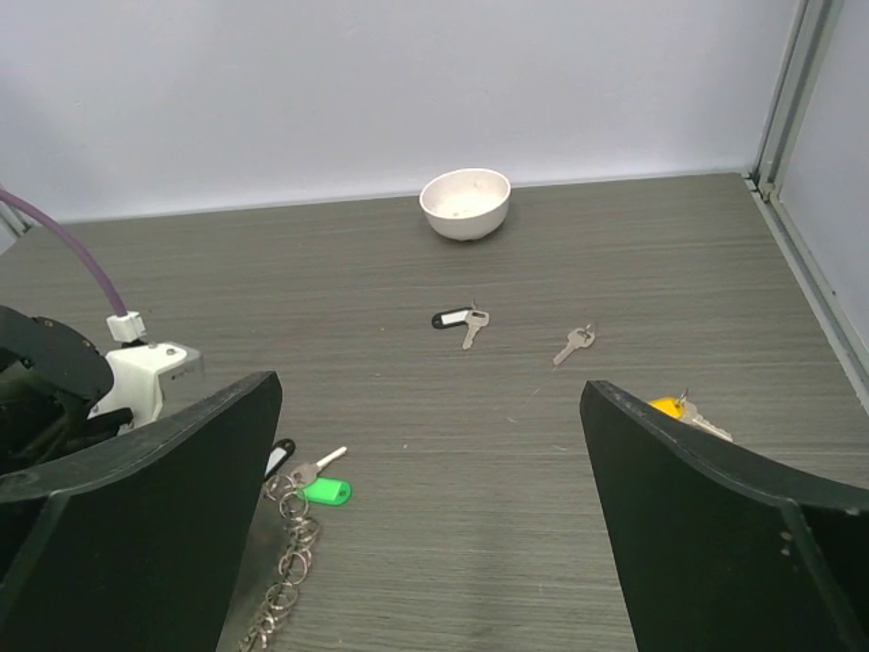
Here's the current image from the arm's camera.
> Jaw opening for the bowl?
0.106 metres
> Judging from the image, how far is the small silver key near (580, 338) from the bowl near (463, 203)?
0.253 metres
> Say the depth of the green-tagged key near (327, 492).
0.439 metres
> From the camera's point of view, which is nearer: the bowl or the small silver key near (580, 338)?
the small silver key
